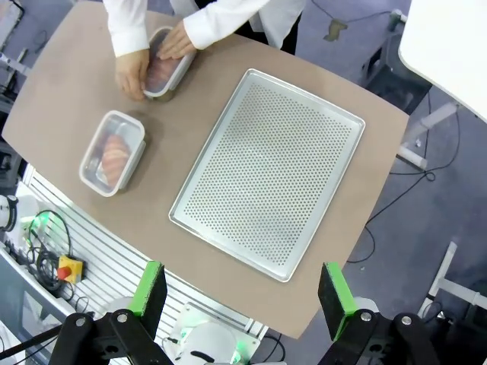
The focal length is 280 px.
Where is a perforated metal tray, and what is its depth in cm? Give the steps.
Location: (261, 184)
Endpoints: (226, 252), (309, 93)
Apparent span = sqrt((309 - 226)**2 + (252 - 93)**2) = 179 px
Physical span ~ 40.9 cm
Depth = focal length * physical span / apparent span = 280 * 40.9 / 179 = 64.0 cm
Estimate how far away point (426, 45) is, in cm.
58.9
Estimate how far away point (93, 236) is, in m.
0.797
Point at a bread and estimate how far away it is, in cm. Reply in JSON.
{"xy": [116, 156], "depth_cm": 61.6}
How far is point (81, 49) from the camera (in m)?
0.709
